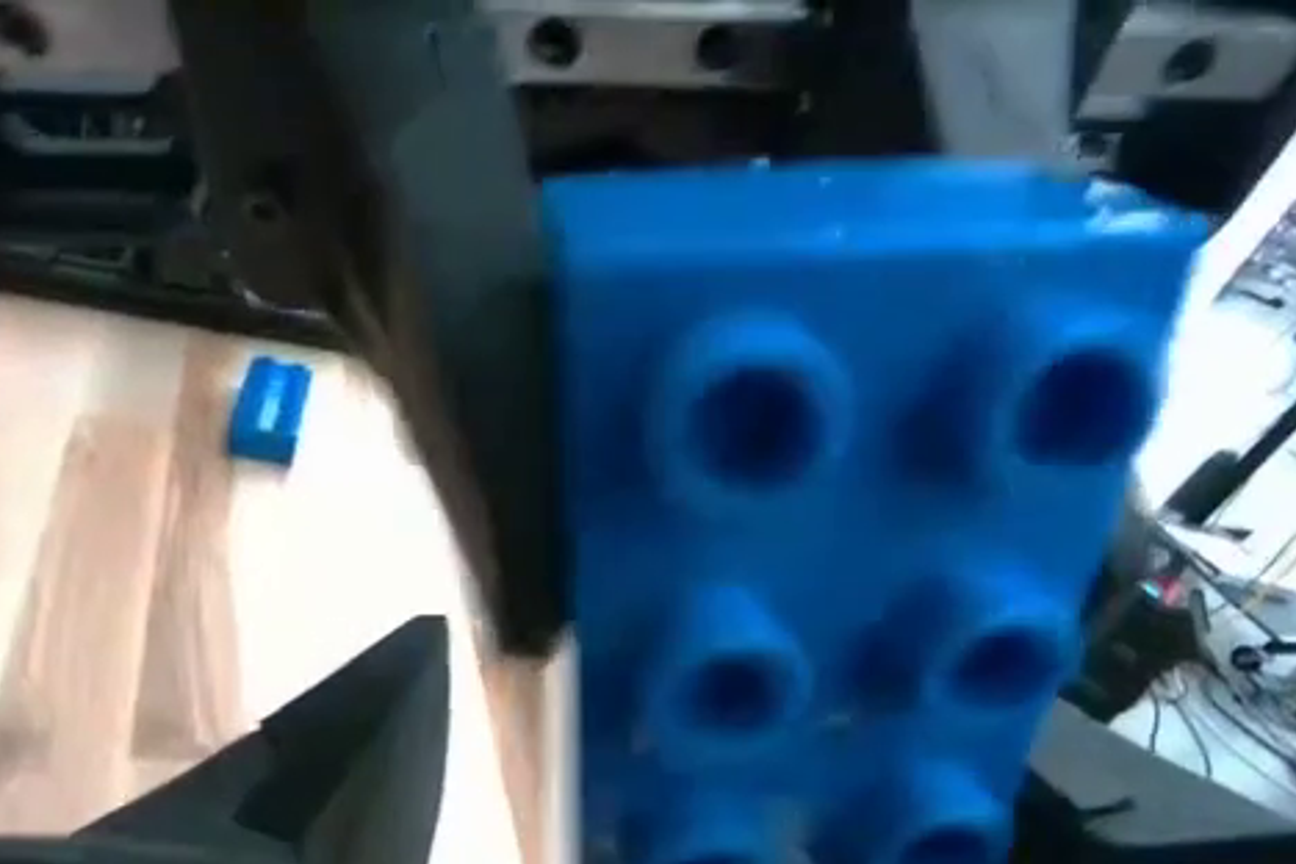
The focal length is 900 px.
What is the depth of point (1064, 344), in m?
0.044
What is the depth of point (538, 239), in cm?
6.5
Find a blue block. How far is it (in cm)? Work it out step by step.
Pixel: (278, 383)
Opposite edges: (236, 403), (301, 416)
Size in pixels = sqrt((301 - 236)**2 + (416 - 403)**2) = 66 px
Real size ~ 3.1 cm
Depth = focal length * real size / size in pixels = 900 * 3.1 / 66 = 42.3 cm
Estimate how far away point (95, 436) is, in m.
0.411
